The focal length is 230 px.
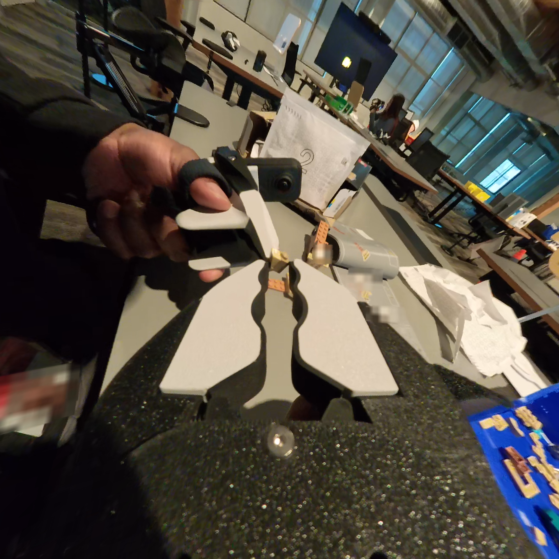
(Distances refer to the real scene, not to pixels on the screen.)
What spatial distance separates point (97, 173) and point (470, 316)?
0.545 m

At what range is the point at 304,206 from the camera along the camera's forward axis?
1.438ft

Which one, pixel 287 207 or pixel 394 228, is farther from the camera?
pixel 394 228

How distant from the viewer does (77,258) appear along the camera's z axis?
0.913 feet

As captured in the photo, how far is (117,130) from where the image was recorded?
7.17 inches

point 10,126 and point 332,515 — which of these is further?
point 10,126

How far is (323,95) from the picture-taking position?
12.870 ft

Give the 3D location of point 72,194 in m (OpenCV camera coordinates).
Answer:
(-0.183, -0.075, 0.207)

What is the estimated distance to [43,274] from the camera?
0.595ft

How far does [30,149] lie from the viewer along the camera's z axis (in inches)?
7.20

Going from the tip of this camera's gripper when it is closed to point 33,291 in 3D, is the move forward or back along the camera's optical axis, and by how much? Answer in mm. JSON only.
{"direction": "forward", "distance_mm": 22}

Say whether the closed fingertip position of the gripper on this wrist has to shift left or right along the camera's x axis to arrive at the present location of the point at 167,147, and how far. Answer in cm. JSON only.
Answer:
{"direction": "left", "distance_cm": 8.5}

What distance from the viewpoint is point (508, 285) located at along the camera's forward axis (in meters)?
1.453

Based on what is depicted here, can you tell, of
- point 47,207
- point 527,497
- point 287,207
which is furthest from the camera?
point 47,207

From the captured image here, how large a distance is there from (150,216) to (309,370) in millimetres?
172

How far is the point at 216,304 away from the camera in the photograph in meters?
0.093

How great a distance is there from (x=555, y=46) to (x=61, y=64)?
24.551ft

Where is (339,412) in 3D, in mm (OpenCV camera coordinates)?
(15, 33, 58)

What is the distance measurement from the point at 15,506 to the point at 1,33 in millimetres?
3406

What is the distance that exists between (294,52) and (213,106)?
159.38 inches

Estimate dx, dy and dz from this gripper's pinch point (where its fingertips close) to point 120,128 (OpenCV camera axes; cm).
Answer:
(-12.4, -10.9, 4.0)

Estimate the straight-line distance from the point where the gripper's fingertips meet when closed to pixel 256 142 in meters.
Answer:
0.446

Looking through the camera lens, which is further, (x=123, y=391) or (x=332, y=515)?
(x=123, y=391)

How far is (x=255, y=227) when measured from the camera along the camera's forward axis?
0.496ft

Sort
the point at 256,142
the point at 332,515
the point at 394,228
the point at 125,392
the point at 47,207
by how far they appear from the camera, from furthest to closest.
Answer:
the point at 47,207 > the point at 394,228 > the point at 256,142 > the point at 125,392 > the point at 332,515

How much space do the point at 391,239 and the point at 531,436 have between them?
419mm

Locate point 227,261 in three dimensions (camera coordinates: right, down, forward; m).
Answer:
(-0.039, -0.013, 0.176)
